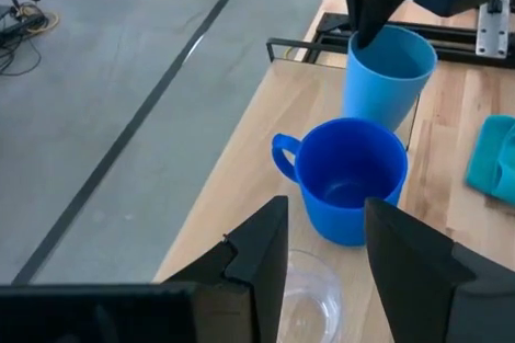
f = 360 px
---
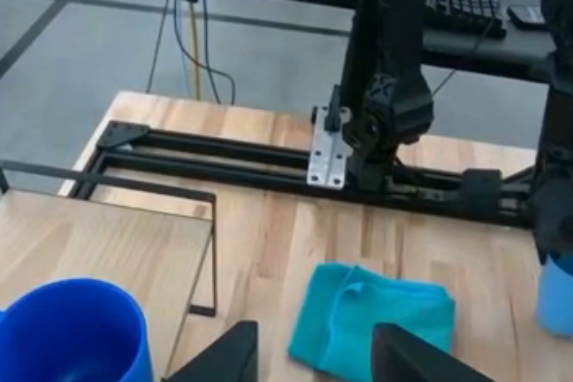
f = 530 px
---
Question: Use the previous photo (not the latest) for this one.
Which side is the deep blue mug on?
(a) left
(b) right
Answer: b

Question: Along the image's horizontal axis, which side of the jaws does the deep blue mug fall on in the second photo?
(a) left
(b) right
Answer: a

